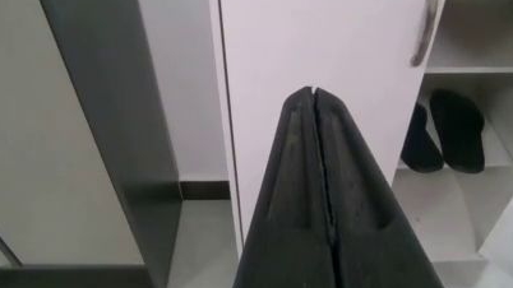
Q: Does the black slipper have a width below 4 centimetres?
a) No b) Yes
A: a
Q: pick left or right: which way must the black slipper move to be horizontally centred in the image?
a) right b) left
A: b
